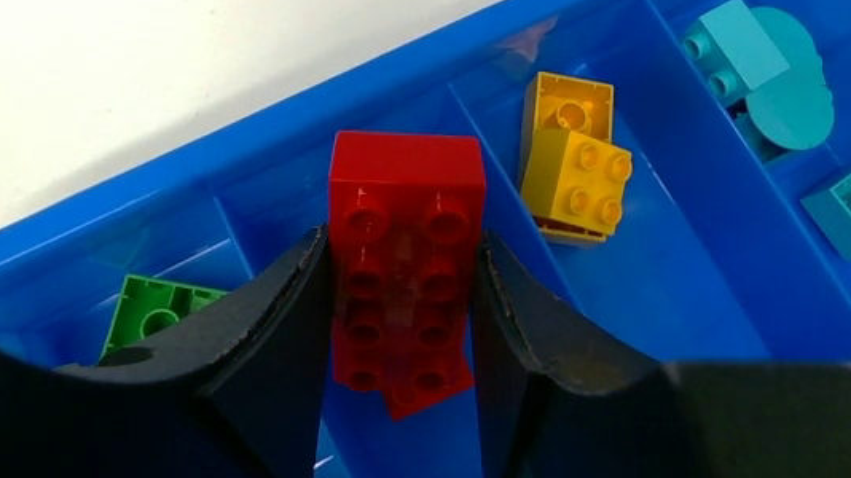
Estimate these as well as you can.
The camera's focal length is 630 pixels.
Q: gripper aperture needed for the yellow brick at column 577, row 172? In centimeters, please.
A: 3.6 cm
Q: Could you check which is nearer to the camera, the yellow brick at column 577, row 172 or the red lego at column 407, row 193?
A: the red lego
Q: how far between the yellow brick at column 577, row 172 and the red lego at column 407, row 193
In centimeters, please.
A: 10.4 cm
